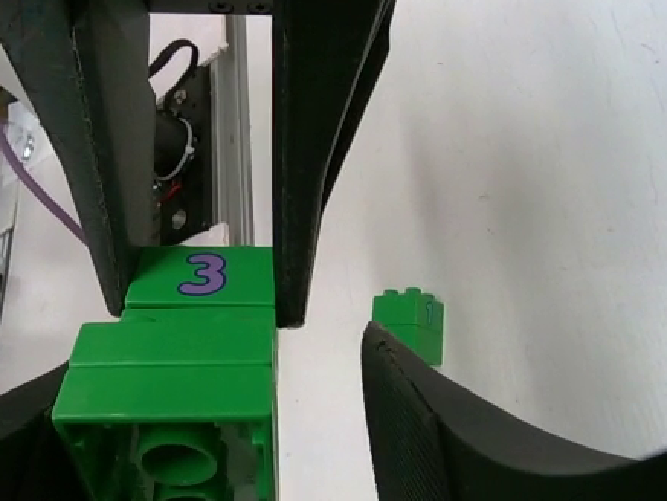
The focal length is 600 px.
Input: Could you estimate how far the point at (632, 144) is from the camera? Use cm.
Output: 33.7 cm
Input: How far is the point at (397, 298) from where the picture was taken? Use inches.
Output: 14.5 in
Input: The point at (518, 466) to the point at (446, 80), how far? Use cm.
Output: 39.6 cm
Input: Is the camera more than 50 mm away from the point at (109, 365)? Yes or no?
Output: Yes
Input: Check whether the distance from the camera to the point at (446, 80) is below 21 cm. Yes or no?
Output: No
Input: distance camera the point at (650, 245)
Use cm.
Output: 31.6 cm
